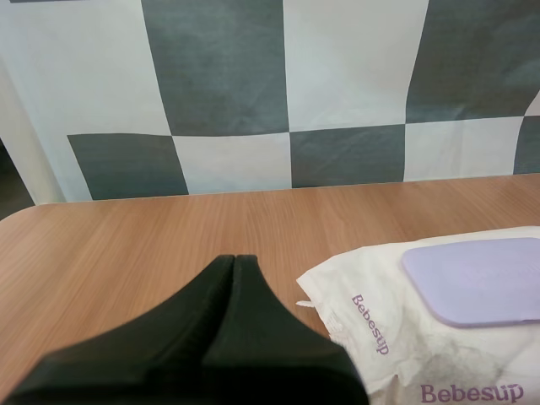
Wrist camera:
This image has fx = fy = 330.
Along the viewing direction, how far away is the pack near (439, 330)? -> 20.4 centimeters
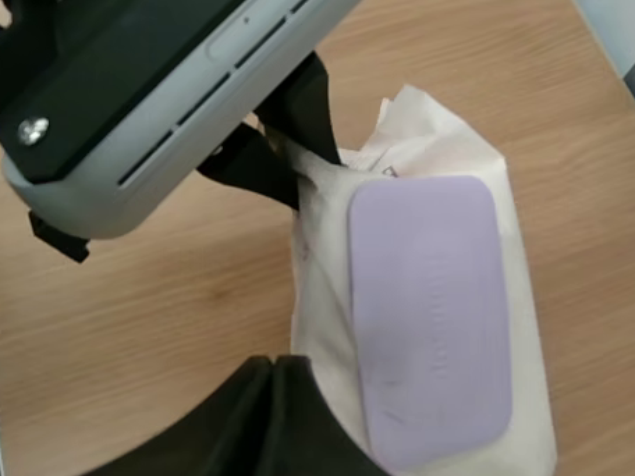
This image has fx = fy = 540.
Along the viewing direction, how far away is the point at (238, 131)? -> 18.1 centimeters
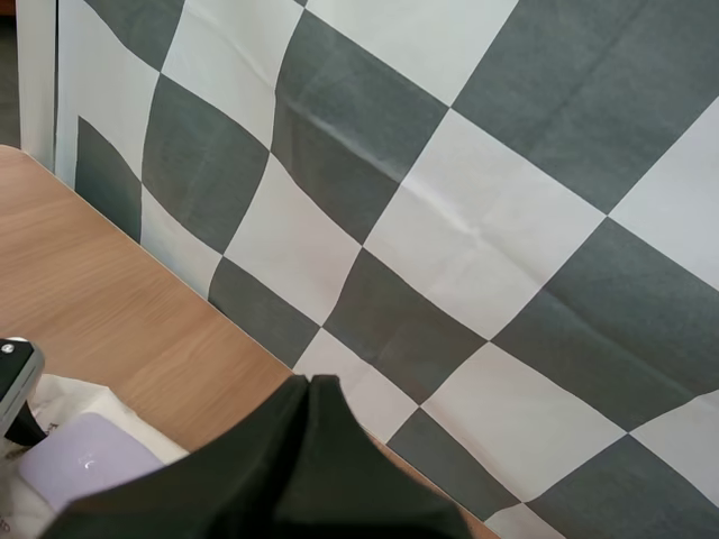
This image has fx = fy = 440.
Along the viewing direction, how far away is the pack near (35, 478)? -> 32.9 centimeters
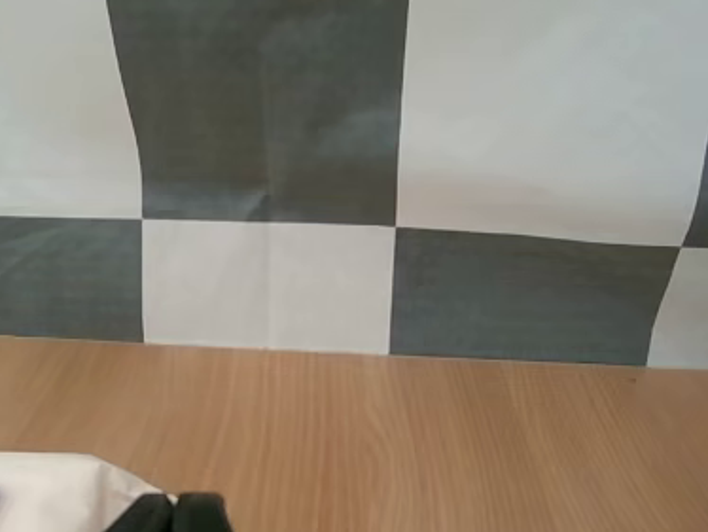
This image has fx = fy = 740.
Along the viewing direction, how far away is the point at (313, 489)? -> 34.5 centimeters
